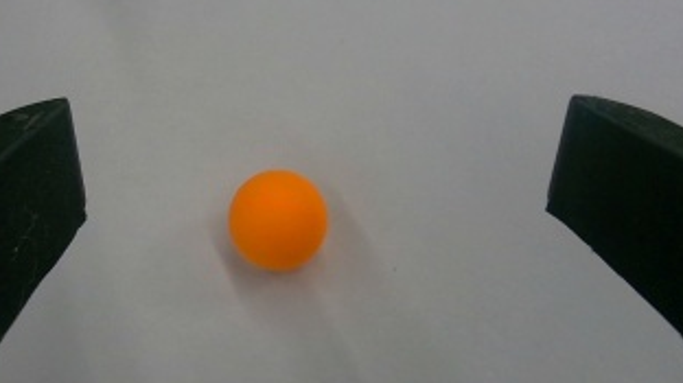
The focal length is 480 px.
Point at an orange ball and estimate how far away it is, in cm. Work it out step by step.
Position in the image: (276, 215)
Opposite edges: (276, 171), (276, 270)
Apparent size = 270 − 171 = 99 px
True size ≈ 3.8 cm
Depth = focal length × true size ÷ apparent size = 480 × 3.8 ÷ 99 = 18.4 cm
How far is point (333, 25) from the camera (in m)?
0.290
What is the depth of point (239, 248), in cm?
18.7
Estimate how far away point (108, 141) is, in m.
0.239
